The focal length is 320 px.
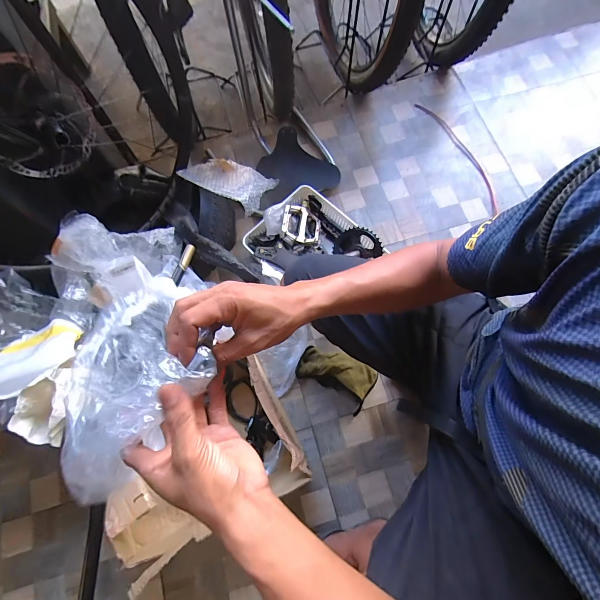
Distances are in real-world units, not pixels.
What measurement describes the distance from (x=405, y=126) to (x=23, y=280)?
108.1 centimetres

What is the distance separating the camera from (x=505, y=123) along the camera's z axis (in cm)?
101.5

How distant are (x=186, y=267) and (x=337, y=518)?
66.0 cm

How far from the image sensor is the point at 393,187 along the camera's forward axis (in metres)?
0.951

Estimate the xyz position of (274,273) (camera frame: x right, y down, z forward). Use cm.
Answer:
(-6.4, -6.5, 78.9)

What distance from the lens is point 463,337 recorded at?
497mm

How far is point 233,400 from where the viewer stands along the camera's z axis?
2.521 ft

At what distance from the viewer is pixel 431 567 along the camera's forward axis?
351 mm

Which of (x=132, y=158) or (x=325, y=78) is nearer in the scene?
(x=132, y=158)

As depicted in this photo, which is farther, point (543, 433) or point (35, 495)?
point (35, 495)

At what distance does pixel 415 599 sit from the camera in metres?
0.329

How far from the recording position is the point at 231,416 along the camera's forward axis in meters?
0.755

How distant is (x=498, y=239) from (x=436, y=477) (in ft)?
1.046

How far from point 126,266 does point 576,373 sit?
0.679 meters

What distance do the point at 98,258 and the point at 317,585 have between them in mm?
677

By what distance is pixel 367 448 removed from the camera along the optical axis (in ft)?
2.484

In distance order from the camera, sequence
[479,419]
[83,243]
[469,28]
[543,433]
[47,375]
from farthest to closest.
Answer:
1. [469,28]
2. [83,243]
3. [47,375]
4. [479,419]
5. [543,433]

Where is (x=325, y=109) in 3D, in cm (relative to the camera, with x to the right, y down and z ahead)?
(8.3, -61.5, 103.2)

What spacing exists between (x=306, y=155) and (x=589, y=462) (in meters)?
0.934

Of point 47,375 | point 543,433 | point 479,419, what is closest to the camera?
point 543,433

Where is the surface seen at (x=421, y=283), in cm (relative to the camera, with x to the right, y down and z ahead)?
(15.5, -2.1, 40.8)

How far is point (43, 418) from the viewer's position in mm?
535

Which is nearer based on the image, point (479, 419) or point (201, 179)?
point (479, 419)
